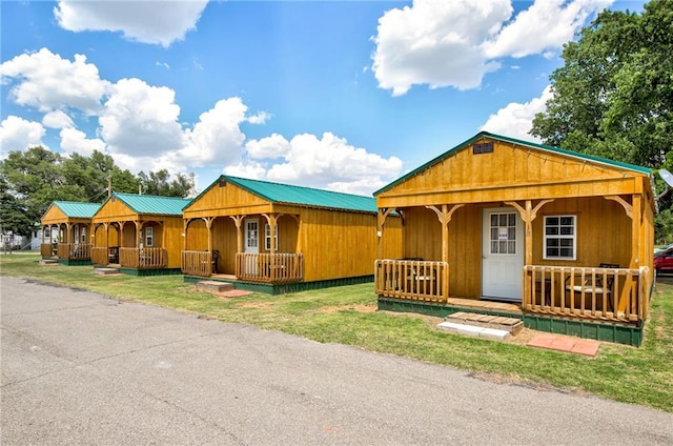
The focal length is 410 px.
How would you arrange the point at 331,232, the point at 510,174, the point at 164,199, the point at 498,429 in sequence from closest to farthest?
the point at 498,429 → the point at 510,174 → the point at 331,232 → the point at 164,199

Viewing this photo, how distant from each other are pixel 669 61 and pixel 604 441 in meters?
17.1

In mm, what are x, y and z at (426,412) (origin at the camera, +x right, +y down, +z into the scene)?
(892, 1883, 4059)

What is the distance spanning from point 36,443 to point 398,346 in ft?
15.2

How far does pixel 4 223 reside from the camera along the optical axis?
132ft

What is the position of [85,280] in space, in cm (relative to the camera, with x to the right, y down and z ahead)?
(-1032, 236, 1684)

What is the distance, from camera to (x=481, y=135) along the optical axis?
843 cm

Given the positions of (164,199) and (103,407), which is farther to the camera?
(164,199)

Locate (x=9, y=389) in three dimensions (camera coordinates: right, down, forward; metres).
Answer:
(-3.81, 1.94, 4.77)

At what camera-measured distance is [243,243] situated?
52.4 ft

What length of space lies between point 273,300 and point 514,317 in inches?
251

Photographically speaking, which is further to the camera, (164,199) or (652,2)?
(164,199)

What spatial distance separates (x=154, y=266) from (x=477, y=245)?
15.7m

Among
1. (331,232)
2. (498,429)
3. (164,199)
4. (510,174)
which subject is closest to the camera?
(498,429)

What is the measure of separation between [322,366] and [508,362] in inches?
101

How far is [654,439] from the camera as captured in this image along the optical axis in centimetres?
352

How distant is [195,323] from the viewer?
27.5 feet

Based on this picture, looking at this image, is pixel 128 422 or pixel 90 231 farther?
pixel 90 231

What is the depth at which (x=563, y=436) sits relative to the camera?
3580 millimetres

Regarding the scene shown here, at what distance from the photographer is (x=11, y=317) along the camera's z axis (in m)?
9.08

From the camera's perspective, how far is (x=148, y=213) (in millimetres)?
19625

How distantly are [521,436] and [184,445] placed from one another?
289cm

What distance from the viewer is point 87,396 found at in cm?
455
